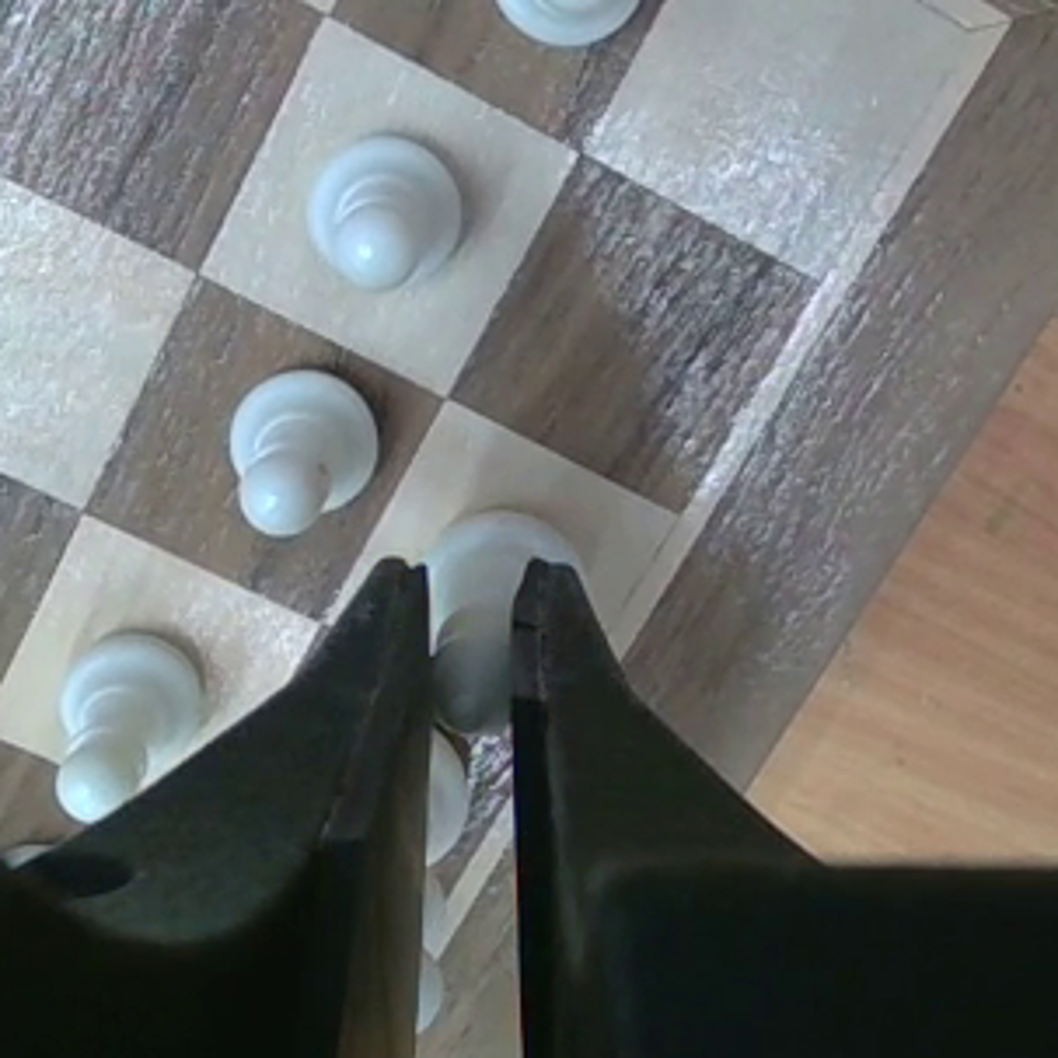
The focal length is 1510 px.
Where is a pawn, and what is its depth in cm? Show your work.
Position in the image: (302, 438)
Edges: (240, 471), (376, 425)
Size in the image = sqrt((376 - 240)**2 + (471 - 425)**2) = 144 px
True size ~ 1.5 cm
Depth = focal length * true size / size in the image = 1510 * 1.5 / 144 = 15.7 cm
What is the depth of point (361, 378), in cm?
16.4
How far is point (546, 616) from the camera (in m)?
0.124
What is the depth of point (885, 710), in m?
0.206
